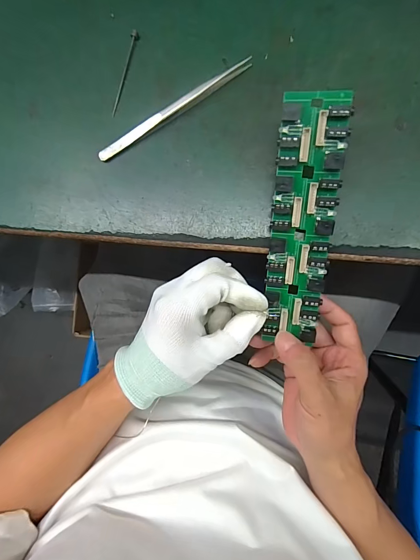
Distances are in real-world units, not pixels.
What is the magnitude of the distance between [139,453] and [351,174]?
0.993ft

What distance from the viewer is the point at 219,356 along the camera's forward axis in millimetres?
233

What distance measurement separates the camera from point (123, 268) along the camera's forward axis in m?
0.750

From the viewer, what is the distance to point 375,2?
225 millimetres

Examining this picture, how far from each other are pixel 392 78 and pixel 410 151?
0.180 feet

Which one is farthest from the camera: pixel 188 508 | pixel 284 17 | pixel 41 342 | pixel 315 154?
pixel 41 342

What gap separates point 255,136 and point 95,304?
322mm

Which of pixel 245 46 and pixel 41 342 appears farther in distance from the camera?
pixel 41 342

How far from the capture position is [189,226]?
0.243 meters

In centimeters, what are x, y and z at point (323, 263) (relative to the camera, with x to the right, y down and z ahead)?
(8.3, -1.2, 22.8)

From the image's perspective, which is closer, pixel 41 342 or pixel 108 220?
pixel 108 220

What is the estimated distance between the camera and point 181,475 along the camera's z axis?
0.953ft

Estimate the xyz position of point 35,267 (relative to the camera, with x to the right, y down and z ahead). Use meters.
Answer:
(-0.467, -0.032, 0.832)

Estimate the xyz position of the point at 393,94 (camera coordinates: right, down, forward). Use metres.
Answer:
(0.134, -0.135, 0.226)

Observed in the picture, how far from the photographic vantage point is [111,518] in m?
0.247

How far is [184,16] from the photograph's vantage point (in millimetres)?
249

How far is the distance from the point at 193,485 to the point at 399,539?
0.580ft

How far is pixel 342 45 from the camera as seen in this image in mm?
229

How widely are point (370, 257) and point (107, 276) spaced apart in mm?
334

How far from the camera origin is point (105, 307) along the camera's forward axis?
0.438 m

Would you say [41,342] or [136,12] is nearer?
[136,12]

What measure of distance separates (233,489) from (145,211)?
0.822 ft

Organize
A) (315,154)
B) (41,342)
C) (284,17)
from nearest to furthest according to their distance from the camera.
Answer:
(315,154)
(284,17)
(41,342)
